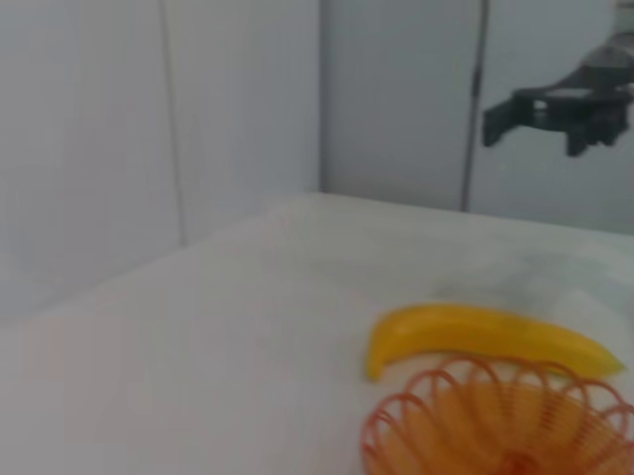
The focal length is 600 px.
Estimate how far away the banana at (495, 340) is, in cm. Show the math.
Actual span ~ 16.9 cm
Edges: (369, 342), (591, 340)
Span in pixels = sqrt((591 - 369)**2 + (342 - 340)**2) = 222 px
Distance = focal length * actual span / span in pixels = 600 * 16.9 / 222 = 45.7 cm
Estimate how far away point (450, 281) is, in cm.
63.6
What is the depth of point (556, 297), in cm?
60.2
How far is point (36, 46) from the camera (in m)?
0.51
